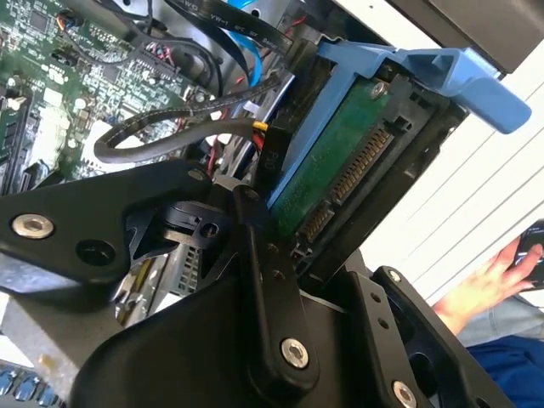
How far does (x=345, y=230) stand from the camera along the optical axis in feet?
0.333

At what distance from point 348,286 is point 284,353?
0.045 metres

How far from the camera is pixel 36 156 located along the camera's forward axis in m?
0.315

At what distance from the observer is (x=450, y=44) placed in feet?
0.441

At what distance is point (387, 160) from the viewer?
0.299ft

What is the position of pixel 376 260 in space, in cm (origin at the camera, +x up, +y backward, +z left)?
(-7.1, -41.3, -13.0)

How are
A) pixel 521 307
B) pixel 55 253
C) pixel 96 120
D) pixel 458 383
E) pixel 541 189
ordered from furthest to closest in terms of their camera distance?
pixel 521 307, pixel 541 189, pixel 96 120, pixel 458 383, pixel 55 253

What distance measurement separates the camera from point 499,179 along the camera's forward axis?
35.5cm

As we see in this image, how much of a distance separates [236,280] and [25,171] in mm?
329

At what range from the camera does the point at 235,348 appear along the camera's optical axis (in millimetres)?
69

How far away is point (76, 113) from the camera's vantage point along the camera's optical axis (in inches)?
11.60

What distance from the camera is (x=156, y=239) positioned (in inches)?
4.03

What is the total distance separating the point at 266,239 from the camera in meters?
0.096

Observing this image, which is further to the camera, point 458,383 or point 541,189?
point 541,189

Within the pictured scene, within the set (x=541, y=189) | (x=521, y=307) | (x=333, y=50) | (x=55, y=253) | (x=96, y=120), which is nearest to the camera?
(x=55, y=253)

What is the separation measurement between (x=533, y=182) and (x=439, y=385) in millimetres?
363

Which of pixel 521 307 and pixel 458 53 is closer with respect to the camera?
pixel 458 53

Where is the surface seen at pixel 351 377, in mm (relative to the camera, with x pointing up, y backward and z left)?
(-41, -77, -19)

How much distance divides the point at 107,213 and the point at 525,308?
0.868m

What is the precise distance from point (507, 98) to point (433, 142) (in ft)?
0.059

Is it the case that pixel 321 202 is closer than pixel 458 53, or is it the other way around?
pixel 458 53

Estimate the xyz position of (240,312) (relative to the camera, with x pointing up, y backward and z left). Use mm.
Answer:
(-25, -77, 7)

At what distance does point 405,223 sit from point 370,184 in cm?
31.7
